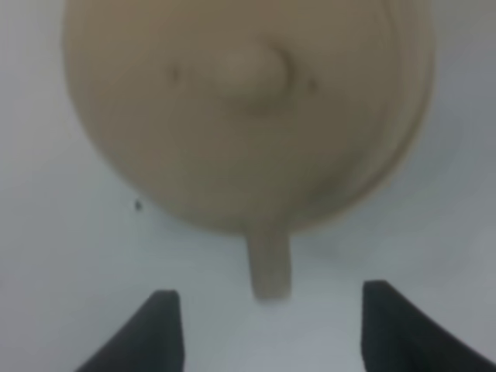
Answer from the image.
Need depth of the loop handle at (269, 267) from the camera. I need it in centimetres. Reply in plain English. The loop handle at (269, 267) has a depth from the camera of 16.9 cm.
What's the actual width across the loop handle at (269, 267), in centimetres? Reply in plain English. The width across the loop handle at (269, 267) works out to 1.5 cm.
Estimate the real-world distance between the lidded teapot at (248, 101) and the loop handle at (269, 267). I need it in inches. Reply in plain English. Measured in 3D, the distance from the lidded teapot at (248, 101) to the loop handle at (269, 267) is 2.4 in.
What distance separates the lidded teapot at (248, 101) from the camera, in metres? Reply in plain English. Looking through the camera, the lidded teapot at (248, 101) is about 0.154 m away.
